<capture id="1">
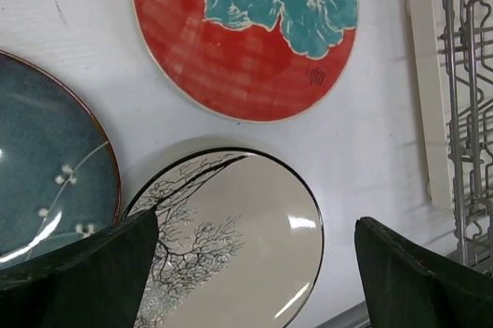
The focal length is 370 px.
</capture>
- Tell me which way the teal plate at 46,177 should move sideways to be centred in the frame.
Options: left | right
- right
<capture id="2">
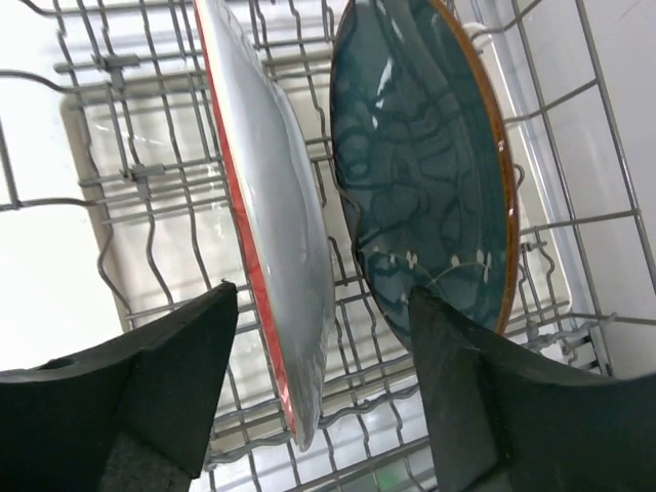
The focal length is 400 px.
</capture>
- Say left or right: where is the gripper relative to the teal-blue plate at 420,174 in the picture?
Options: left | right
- left
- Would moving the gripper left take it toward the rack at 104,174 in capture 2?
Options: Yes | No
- Yes
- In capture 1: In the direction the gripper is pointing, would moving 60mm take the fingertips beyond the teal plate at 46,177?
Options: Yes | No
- No
